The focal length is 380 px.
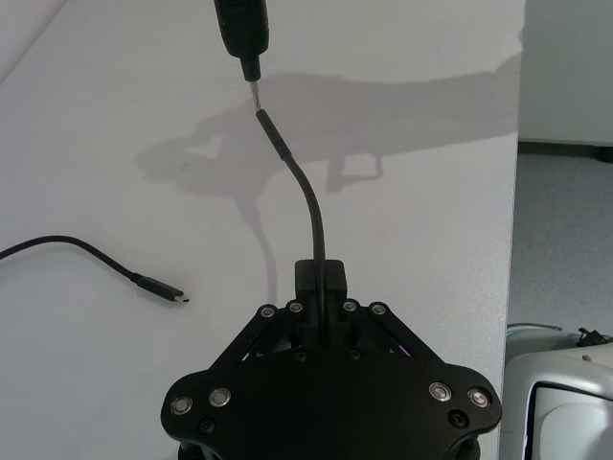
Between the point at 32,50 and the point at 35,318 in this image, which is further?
the point at 32,50

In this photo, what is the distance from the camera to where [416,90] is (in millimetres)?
301

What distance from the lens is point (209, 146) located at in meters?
0.301

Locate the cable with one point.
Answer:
(312, 201)

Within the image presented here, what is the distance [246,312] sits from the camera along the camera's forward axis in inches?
9.05

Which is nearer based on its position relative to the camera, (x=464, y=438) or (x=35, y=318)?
(x=464, y=438)

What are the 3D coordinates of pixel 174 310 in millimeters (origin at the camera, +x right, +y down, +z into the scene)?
(-82, 50, 236)

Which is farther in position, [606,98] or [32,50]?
[606,98]

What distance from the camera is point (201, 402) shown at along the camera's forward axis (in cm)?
9.9

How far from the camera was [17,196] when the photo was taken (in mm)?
309

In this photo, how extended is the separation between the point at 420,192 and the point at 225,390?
0.651 feet

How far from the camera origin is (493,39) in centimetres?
32.1

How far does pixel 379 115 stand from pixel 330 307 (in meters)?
0.190

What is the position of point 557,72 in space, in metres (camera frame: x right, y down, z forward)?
(0.716, -0.452, 1.058)

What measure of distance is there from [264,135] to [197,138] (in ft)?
0.186

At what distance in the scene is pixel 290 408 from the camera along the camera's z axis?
98 mm

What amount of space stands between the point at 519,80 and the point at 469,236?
15.2 centimetres

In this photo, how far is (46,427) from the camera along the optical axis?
0.210 meters
